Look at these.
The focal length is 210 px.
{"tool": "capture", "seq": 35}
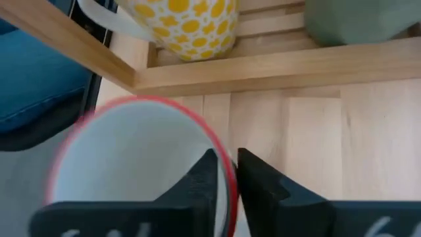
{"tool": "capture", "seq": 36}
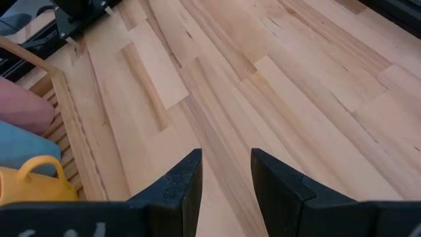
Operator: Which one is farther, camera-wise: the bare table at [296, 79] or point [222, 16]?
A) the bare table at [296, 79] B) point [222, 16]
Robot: B
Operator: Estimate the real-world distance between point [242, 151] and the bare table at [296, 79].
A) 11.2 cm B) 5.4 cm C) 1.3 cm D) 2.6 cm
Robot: A
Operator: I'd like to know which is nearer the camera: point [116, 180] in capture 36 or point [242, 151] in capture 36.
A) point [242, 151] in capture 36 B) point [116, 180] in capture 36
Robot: A
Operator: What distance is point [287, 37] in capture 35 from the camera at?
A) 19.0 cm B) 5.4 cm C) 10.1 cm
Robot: A
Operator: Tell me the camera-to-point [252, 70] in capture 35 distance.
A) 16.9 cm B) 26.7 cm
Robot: A
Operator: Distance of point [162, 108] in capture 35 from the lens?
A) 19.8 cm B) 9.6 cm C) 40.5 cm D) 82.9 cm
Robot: B
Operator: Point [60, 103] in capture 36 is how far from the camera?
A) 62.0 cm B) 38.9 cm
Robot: B
